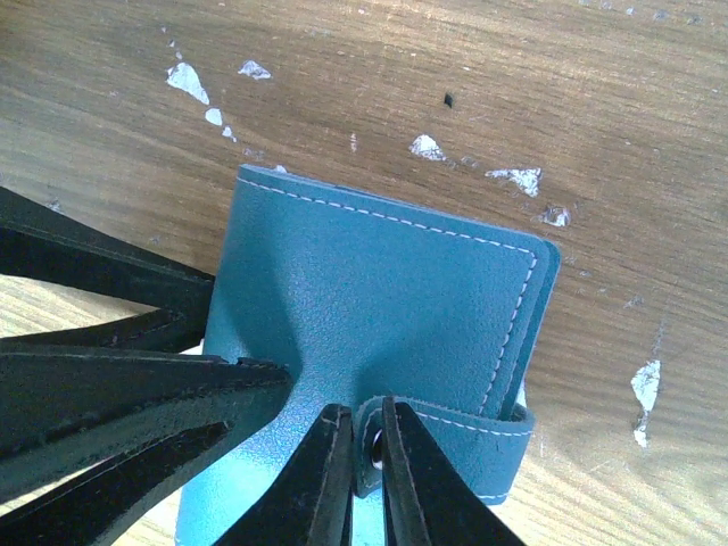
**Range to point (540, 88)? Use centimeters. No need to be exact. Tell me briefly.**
The depth of point (540, 88) is 10 centimeters.

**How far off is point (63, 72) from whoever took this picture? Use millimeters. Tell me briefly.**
Point (63, 72) has a depth from the camera of 124 millimeters.

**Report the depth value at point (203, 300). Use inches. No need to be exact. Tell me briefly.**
The range from the camera to point (203, 300) is 4 inches.

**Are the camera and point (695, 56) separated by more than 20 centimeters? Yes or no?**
no

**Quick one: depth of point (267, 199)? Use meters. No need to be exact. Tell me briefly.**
Point (267, 199) sits 0.10 meters from the camera.

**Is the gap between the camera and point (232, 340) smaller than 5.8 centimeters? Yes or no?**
no

